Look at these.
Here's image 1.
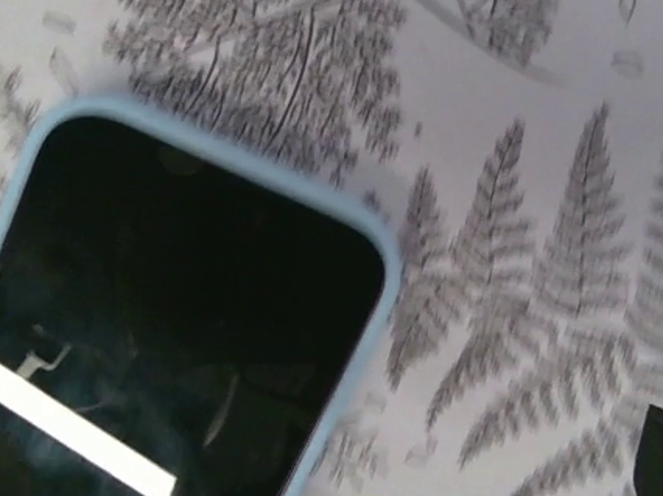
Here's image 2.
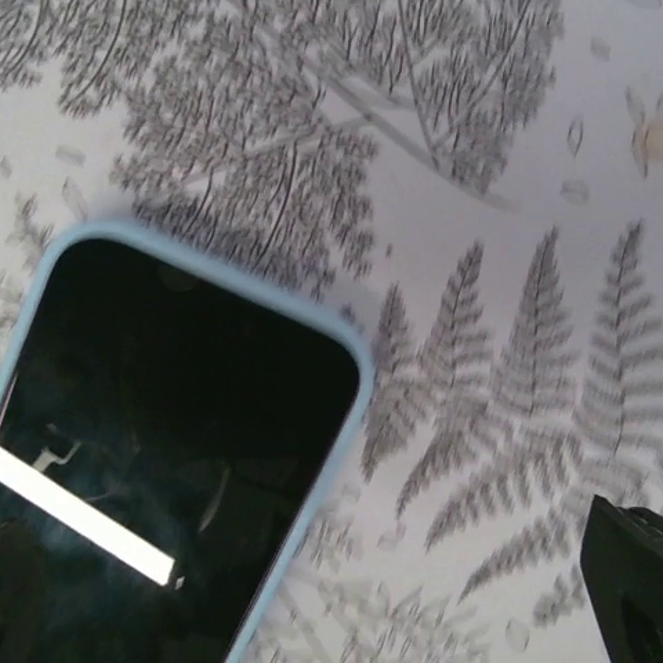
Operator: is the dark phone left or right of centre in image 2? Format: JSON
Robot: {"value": "left"}
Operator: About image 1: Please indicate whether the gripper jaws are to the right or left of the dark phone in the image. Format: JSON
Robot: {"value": "right"}
